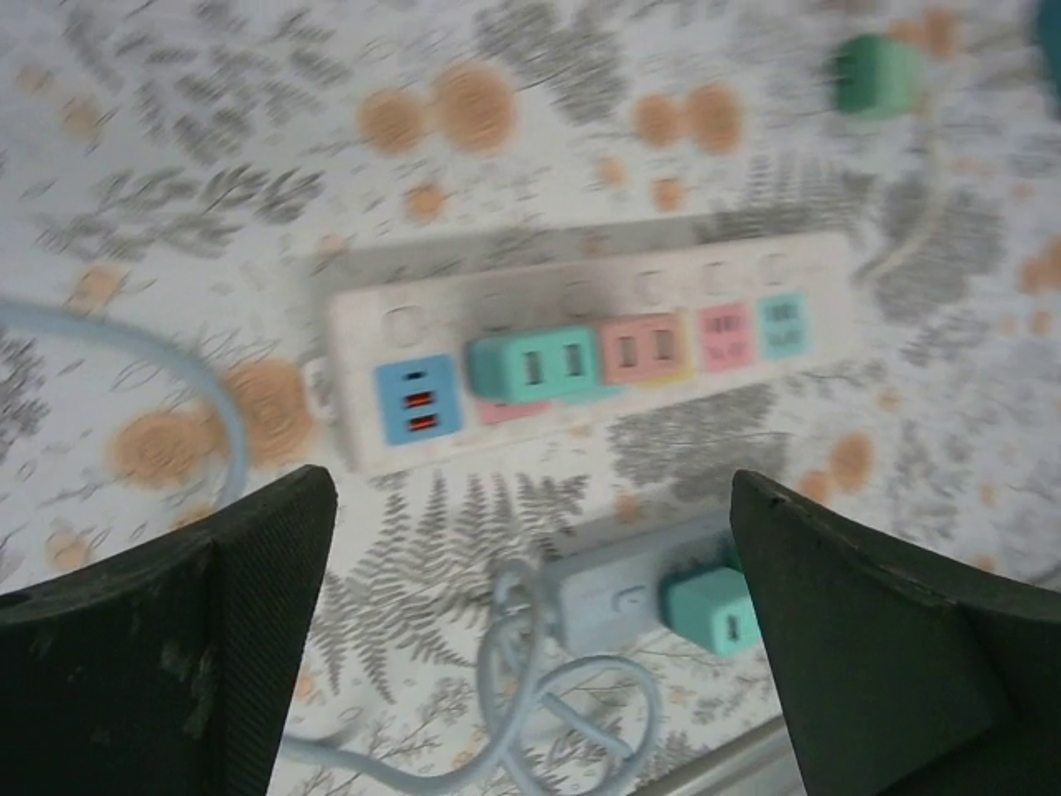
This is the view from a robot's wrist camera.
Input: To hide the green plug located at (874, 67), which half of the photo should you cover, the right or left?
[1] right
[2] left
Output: [1]
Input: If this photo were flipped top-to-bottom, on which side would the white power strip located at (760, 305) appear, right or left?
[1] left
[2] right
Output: [2]
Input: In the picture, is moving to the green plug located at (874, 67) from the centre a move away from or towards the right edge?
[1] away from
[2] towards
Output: [2]
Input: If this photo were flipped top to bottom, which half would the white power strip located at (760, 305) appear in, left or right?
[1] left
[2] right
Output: [2]
